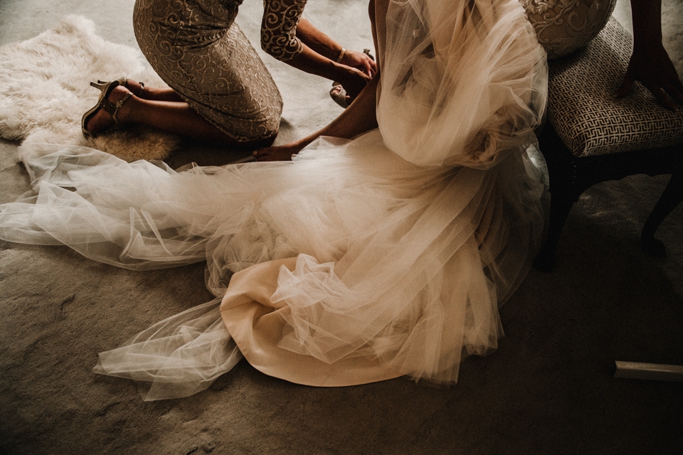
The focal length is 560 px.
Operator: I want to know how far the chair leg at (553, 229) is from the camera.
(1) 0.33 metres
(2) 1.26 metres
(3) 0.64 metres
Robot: 2
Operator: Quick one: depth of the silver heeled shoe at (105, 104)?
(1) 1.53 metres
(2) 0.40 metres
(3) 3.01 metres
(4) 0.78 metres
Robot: 1
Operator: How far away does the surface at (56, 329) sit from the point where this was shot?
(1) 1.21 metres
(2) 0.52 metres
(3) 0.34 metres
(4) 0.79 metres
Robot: 1
